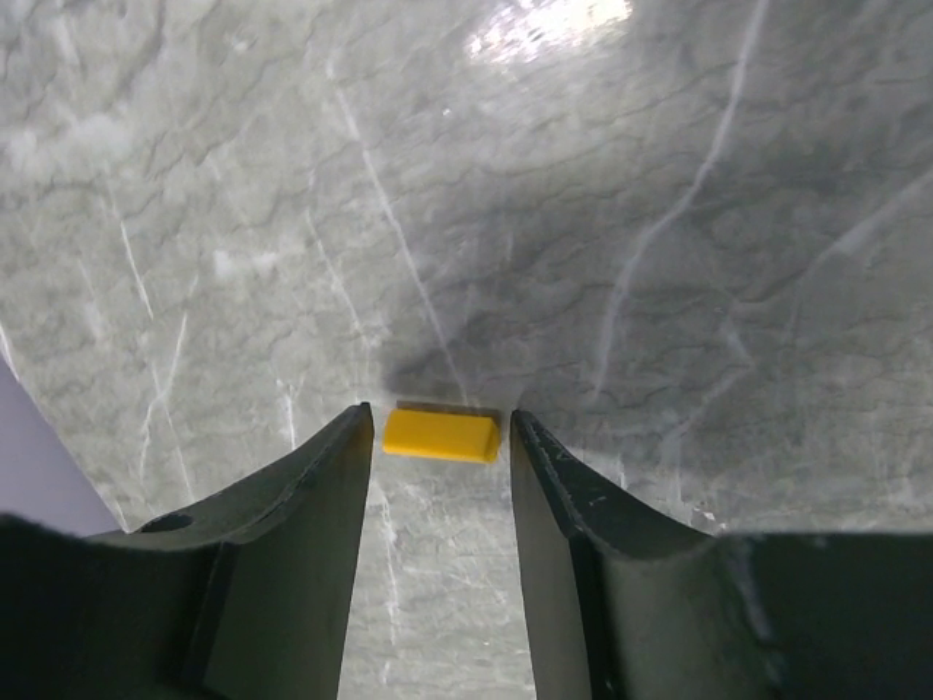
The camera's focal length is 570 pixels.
Question: Please tell me the depth of the yellow cap as seen from the camera.
(a) 7.0 cm
(b) 33.5 cm
(c) 15.3 cm
Answer: c

Question: I'm about to grab the yellow cap. How wide is it? (in cm)
Answer: 1.3 cm

Question: The yellow cap length?
(a) 3.2 cm
(b) 5.5 cm
Answer: a

